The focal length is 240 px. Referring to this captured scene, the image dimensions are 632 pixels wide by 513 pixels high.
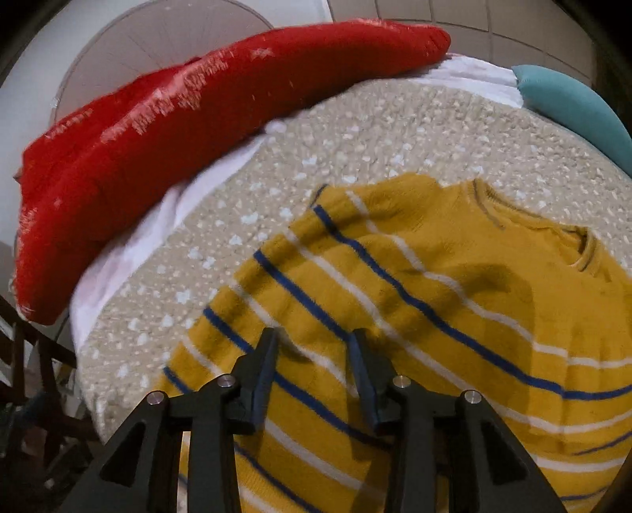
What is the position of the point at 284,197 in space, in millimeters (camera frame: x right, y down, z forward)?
(-30, -77, 250)

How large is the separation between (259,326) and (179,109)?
1.026 feet

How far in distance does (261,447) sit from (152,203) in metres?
0.34

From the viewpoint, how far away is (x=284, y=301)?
130 millimetres

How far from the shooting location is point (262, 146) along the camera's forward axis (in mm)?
315

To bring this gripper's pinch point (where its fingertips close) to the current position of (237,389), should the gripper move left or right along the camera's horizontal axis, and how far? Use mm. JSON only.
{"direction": "left", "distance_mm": 27}

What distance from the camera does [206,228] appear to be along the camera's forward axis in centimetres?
25.3

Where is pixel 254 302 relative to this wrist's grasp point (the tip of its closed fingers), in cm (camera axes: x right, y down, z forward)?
(-3.4, -1.8, 0.4)

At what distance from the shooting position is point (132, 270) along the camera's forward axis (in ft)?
0.84

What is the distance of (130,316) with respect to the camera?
0.21 m

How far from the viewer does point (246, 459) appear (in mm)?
91

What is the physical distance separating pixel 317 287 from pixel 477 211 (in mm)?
140

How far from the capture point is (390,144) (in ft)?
0.88

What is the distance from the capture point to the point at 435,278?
0.12m

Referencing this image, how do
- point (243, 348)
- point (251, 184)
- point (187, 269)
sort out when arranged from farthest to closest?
point (251, 184) → point (187, 269) → point (243, 348)

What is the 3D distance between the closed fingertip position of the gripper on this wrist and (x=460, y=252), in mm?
102

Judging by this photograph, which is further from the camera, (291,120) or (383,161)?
(291,120)

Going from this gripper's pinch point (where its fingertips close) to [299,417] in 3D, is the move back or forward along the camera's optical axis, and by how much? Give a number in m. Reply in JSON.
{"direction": "back", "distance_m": 0.027}

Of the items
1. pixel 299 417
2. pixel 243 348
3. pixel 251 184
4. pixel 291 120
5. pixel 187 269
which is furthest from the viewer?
pixel 291 120

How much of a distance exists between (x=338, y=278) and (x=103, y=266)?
35.2 cm

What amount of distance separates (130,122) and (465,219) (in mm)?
425

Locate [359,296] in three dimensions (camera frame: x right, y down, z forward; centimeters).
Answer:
(2.4, 1.3, 12.2)

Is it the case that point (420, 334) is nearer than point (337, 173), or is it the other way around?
point (420, 334)

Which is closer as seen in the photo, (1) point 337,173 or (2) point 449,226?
(2) point 449,226

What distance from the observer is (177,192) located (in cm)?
30.5

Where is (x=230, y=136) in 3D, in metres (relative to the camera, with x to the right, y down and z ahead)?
(-0.119, -0.194, 0.302)

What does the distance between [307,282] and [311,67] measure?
1.183 feet
